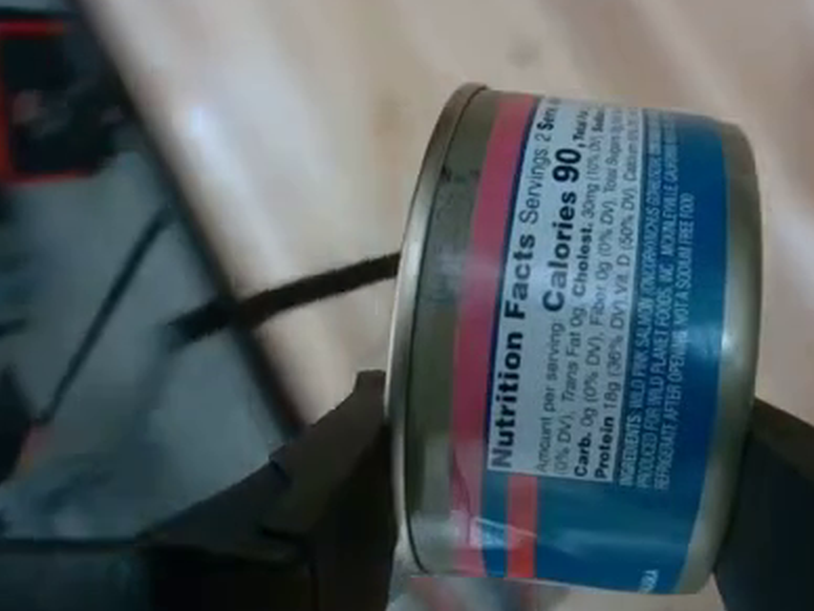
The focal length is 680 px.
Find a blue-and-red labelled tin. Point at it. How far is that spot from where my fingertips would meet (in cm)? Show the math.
Where the fingertips would meet: at (539, 409), depth ≈ 11.0 cm
Blue-and-red labelled tin: at (586, 334), depth ≈ 8.0 cm
Forward = object depth − fingertip depth = 8.0 − 11.0 = -3.0 cm
Right of the fingertips ≈ 0.3 cm
Down from the fingertips ≈ -1.4 cm
Total distance = √(forward² + right² + down²) = √((-3.0)² + 0.3² + (-1.4)²) = 3.3 cm
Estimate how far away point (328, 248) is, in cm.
42.4
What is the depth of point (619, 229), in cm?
8.2
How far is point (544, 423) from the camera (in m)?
0.081
